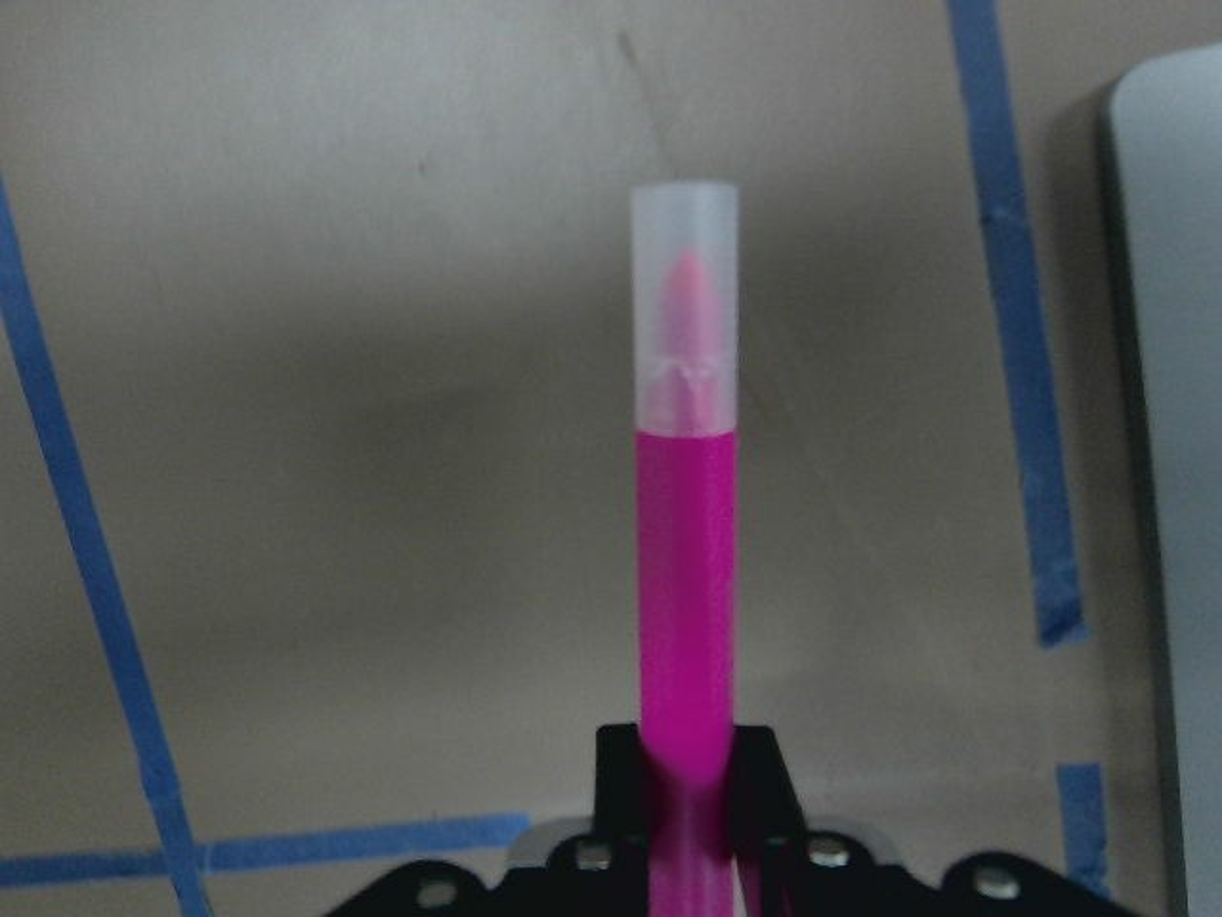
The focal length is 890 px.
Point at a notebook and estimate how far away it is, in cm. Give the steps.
Pixel: (1173, 383)
Edges: (1160, 58), (1160, 814)
Size in pixels = 814 - 58 = 756 px
Real size ≈ 17.4 cm
Distance from the camera = focal length * real size / size in pixels = 890 * 17.4 / 756 = 20.5 cm
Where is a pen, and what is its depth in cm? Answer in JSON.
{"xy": [688, 572], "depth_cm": 13.6}
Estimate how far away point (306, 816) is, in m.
0.246
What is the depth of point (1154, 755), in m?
0.214
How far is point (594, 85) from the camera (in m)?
0.202
